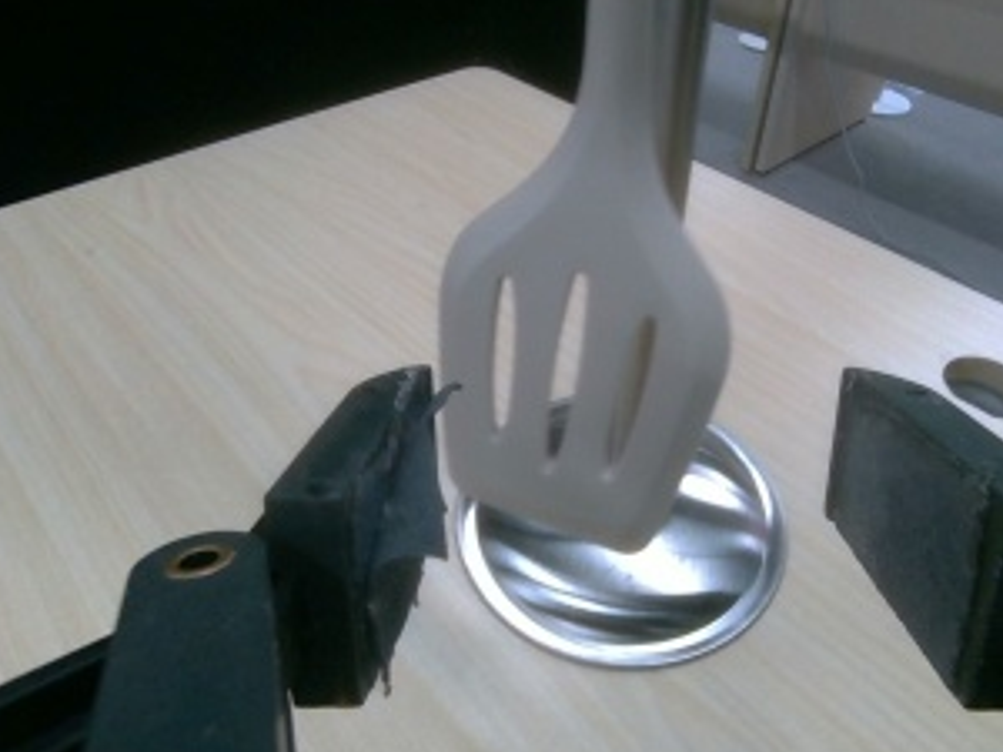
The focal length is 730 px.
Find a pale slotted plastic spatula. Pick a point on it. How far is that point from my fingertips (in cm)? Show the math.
Where the fingertips would meet: pixel (624, 423), depth ≈ 11.2 cm
Pale slotted plastic spatula: pixel (586, 369), depth ≈ 18.5 cm
Ahead = object depth - fingertip depth = 18.5 - 11.2 = 7.3 cm
Right of the fingertips ≈ -0.4 cm
Down from the fingertips ≈ -0.8 cm
Total distance = √(ahead² + right² + down²) = √(7.3² + (-0.4)² + (-0.8)²) = 7.4 cm
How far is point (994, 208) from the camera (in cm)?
210.9
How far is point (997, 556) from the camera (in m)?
0.069
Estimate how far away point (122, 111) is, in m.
0.648
